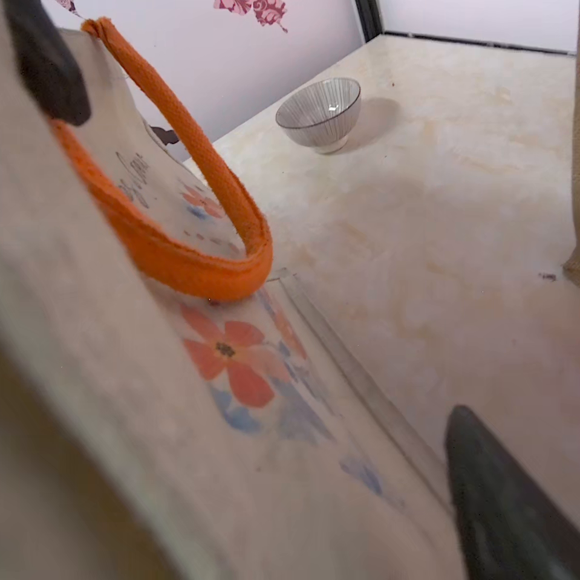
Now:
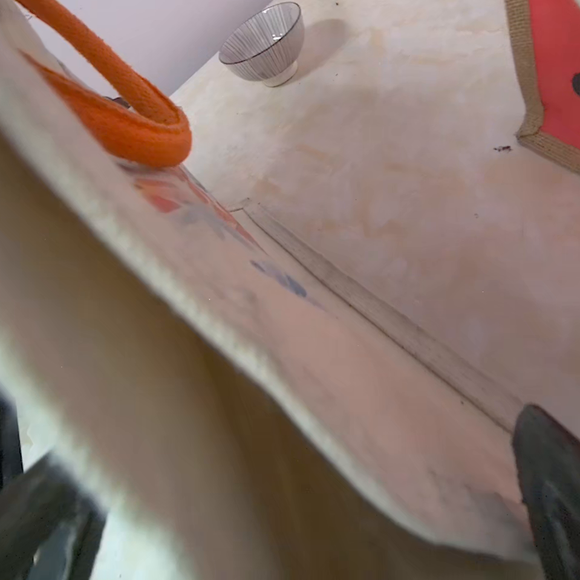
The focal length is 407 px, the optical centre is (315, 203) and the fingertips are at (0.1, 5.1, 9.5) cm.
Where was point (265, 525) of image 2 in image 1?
out of view
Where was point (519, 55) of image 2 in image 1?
[579, 197]
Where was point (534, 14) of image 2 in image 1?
out of view
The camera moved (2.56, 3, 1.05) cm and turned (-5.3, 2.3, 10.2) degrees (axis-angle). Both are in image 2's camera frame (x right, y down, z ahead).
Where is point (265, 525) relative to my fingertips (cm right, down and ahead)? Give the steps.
Same point in image 1: out of view, so can't triangulate
Estimated depth ≈ 11.4 cm
Right of the camera ≈ -1.4 cm
Down from the camera ≈ 8.4 cm
Offset = (right, down, depth) − fingertips = (-1.4, 8.4, 11.4) − (0.1, 5.1, 9.5) = (-1.5, 3.3, 1.9) cm
Would closing now pinch that exact spot? no
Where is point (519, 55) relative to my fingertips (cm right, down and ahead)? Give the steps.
Same point in image 1: (579, 197)
Lens distortion: small, but non-square pixels can throw off triangulation
Estimated depth ≈ 25.9 cm
Right of the camera ≈ 13.0 cm
Down from the camera ≈ -8.8 cm
Offset = (right, down, depth) − fingertips = (13.0, -8.8, 25.9) − (0.1, 5.1, 9.5) = (12.9, -13.9, 16.4) cm
Would closing now pinch that exact spot? no
